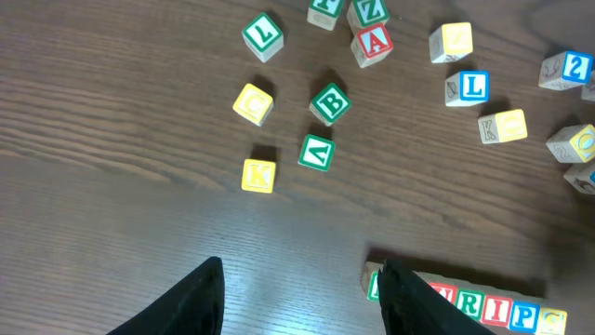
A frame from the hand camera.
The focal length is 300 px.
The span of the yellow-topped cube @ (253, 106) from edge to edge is 32 mm.
